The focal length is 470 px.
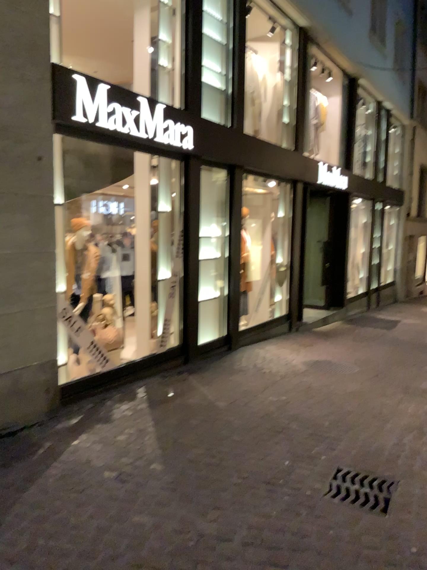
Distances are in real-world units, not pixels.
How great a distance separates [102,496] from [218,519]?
0.67 meters

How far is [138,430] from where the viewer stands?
3609mm

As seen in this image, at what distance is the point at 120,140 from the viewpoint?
174 inches

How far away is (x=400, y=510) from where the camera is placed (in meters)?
2.67

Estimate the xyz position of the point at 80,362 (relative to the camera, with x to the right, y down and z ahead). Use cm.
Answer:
(-124, 79, 442)

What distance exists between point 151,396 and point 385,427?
2.06 meters

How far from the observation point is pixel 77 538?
2.26 metres

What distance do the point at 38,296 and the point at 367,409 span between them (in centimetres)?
302

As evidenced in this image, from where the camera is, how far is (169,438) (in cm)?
348

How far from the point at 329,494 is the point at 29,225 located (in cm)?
280

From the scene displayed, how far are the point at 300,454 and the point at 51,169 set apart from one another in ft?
9.43

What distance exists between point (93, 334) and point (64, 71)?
2310 mm

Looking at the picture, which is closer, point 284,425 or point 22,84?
point 22,84

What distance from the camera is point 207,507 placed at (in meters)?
2.58

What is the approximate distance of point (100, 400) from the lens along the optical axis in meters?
4.21

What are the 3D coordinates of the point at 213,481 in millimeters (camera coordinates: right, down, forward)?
(5, 1233, 2885)

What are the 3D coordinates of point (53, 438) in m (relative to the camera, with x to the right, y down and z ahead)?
(-1.13, 1.14, 3.36)

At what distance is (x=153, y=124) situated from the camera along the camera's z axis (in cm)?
479

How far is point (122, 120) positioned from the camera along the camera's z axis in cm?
440
